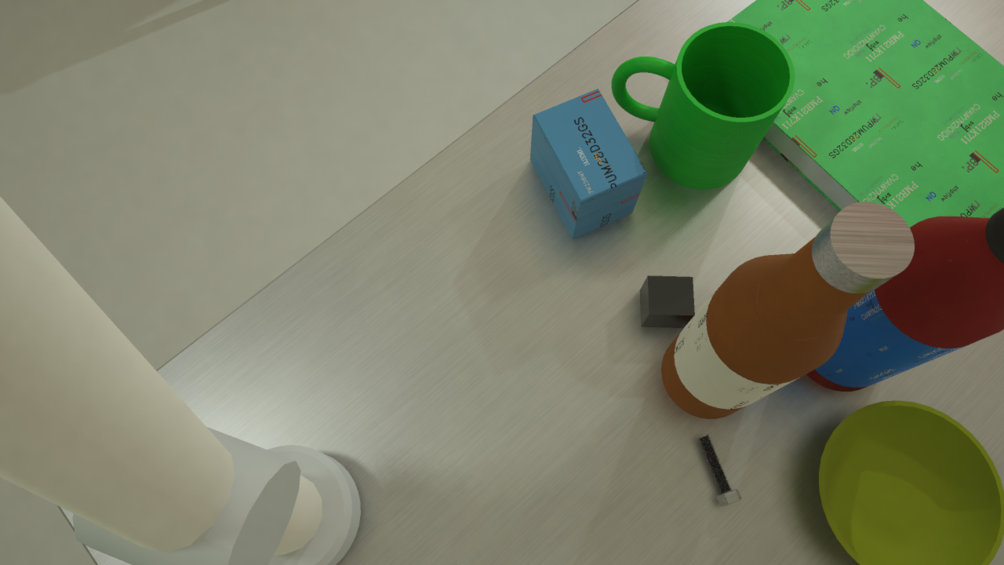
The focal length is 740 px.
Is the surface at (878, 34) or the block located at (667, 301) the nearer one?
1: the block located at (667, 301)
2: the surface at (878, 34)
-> 1: the block located at (667, 301)
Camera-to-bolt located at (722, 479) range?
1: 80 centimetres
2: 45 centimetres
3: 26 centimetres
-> 2: 45 centimetres
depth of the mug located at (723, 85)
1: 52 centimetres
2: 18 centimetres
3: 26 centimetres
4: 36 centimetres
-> 1: 52 centimetres
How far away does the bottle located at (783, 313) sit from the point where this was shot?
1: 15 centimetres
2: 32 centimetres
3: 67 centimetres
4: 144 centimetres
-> 2: 32 centimetres
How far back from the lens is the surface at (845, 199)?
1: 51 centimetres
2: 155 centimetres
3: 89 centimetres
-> 1: 51 centimetres
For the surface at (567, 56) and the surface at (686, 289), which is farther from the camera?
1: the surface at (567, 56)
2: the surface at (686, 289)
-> 1: the surface at (567, 56)
